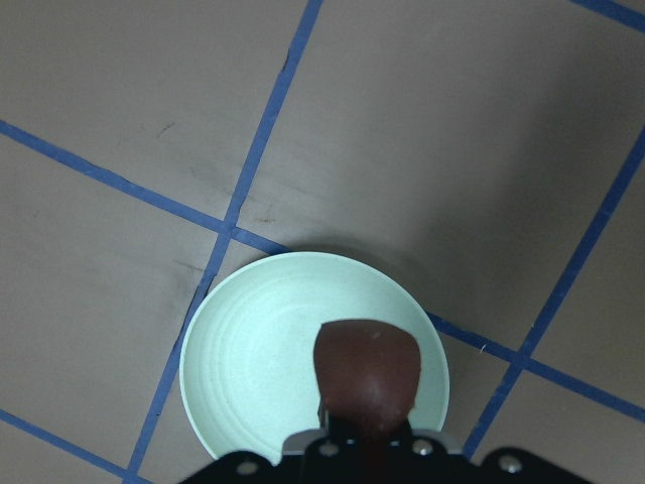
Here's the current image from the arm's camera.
[request] What's the z-distance of the point at (514, 379) from the camera (cm)? Just the number.
[reply] 35.0
[request] For the point at (199, 425) and the point at (587, 42), whose distance to the camera is larger?
[reply] point at (199, 425)
[request] What distance separates the point at (362, 151) from the camera (cm)? Just the number.
[reply] 33.3
[request] Guess how far the point at (550, 246) is from the lens. Use cm. Just the number.
[reply] 33.1
[request] Looking at this photo, what's the depth of the point at (479, 355) (cm)? Just the number.
[reply] 35.0
